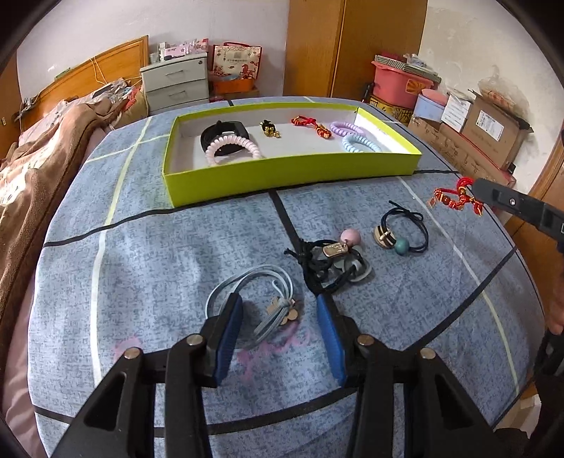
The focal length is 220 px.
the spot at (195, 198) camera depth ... 16.6 cm
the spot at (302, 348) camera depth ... 11.0 cm
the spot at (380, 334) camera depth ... 11.5 cm
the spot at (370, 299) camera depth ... 13.0 cm
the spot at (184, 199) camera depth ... 16.4 cm
